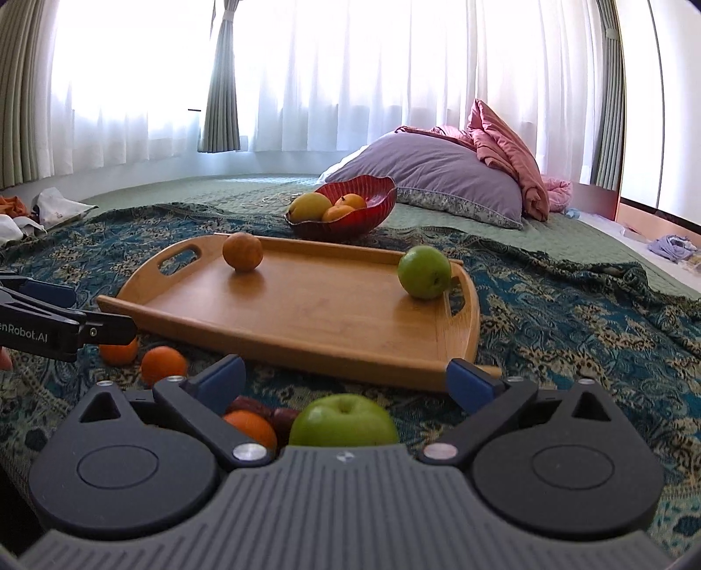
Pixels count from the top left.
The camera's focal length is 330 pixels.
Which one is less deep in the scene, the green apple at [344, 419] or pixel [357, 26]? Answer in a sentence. Of the green apple at [344, 419] and pixel [357, 26], the shallower in depth is the green apple at [344, 419].
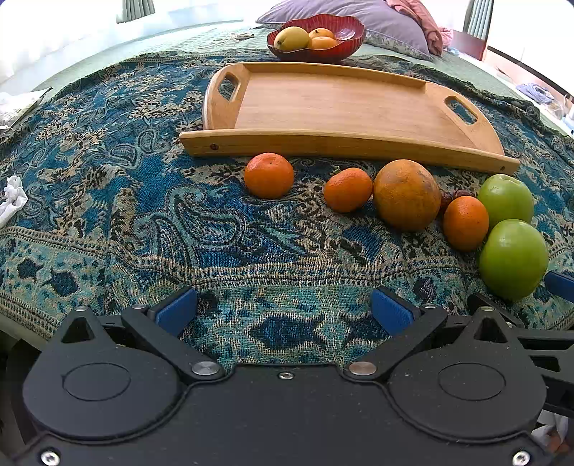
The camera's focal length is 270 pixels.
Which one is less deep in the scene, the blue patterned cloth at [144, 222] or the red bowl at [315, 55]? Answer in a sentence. Of the blue patterned cloth at [144, 222] and the red bowl at [315, 55], the shallower in depth is the blue patterned cloth.
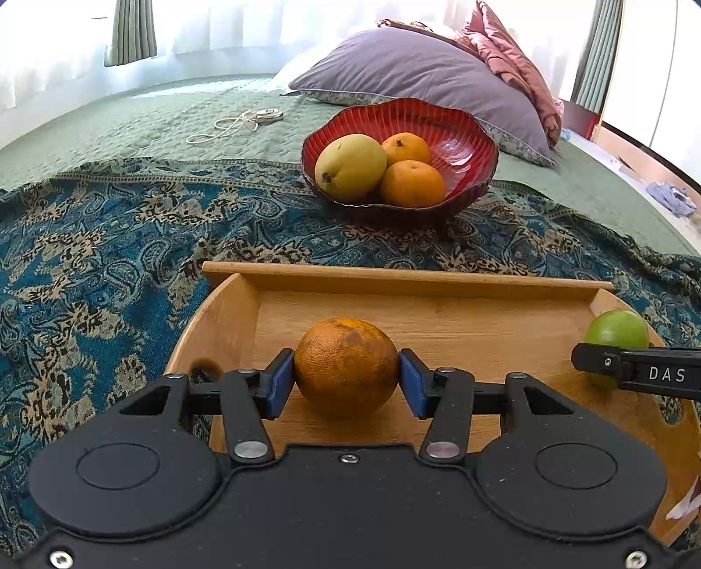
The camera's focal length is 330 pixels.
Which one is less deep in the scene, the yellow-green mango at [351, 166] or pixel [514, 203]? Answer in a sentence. Of the yellow-green mango at [351, 166] and pixel [514, 203], the shallower in depth is the yellow-green mango at [351, 166].
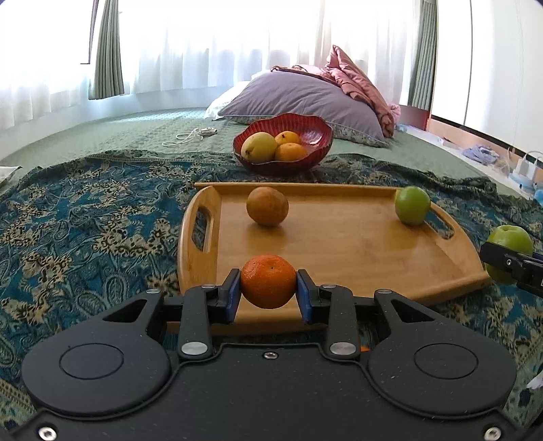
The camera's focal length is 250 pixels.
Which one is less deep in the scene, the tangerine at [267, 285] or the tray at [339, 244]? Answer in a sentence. Of the tangerine at [267, 285] and the tray at [339, 244], the shallower in depth is the tangerine.
